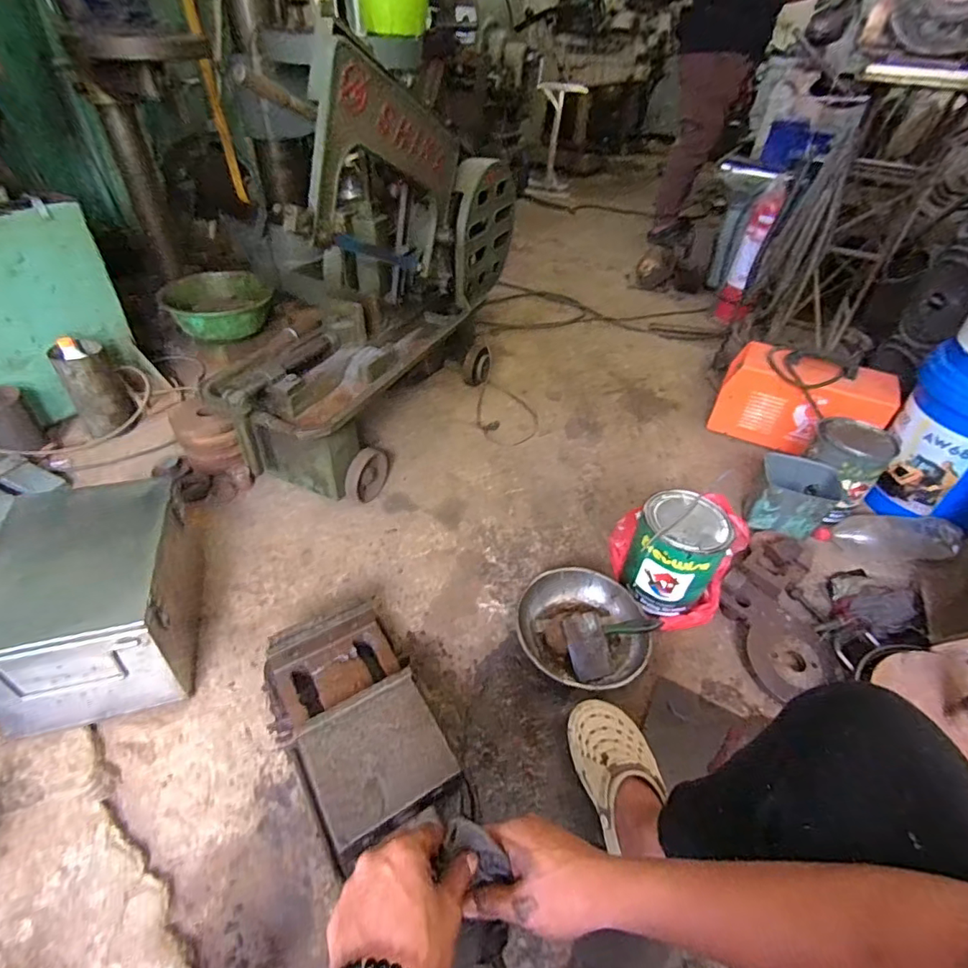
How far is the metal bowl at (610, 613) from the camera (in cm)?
97.7
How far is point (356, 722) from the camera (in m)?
0.733
